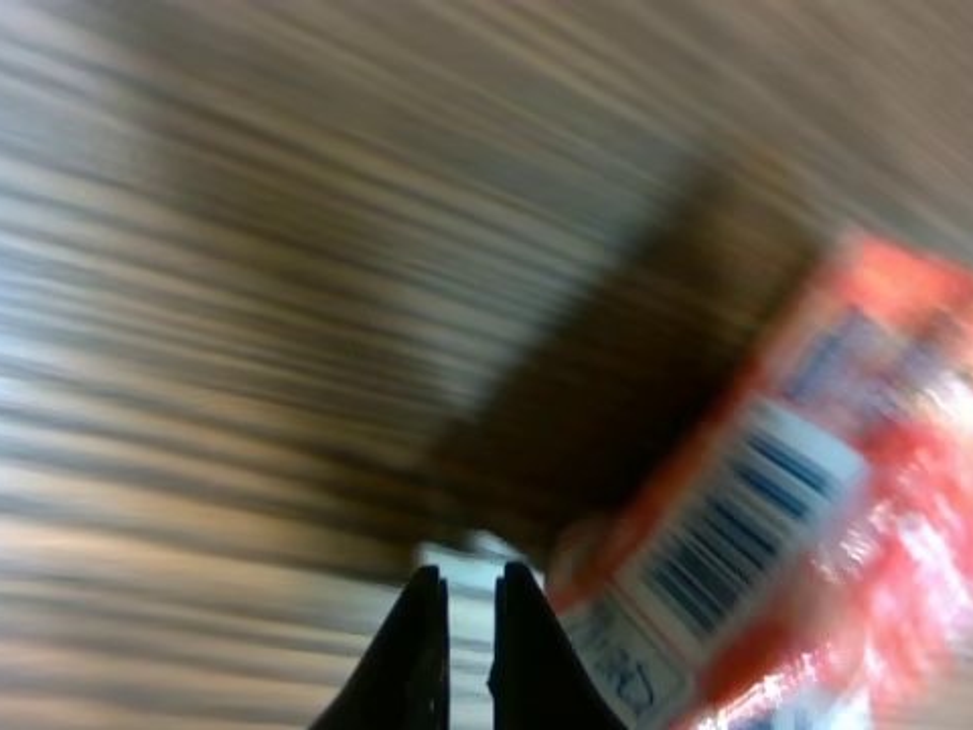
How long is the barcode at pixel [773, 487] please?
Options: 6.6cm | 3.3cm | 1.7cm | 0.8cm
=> 3.3cm
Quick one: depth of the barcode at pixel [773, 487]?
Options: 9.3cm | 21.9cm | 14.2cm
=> 9.3cm
